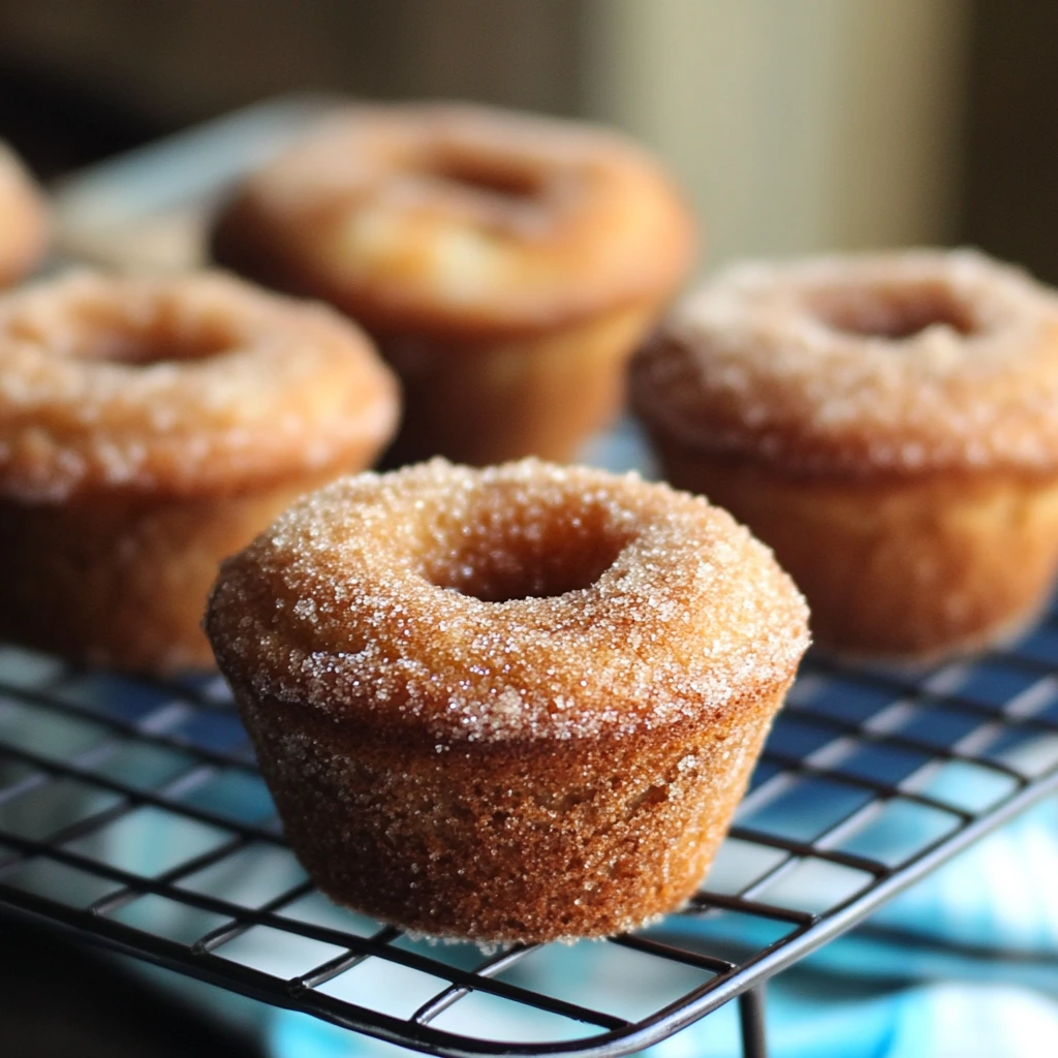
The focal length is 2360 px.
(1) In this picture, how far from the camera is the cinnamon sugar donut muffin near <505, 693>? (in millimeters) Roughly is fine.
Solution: 269
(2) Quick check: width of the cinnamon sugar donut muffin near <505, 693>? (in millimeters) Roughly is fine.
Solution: 66
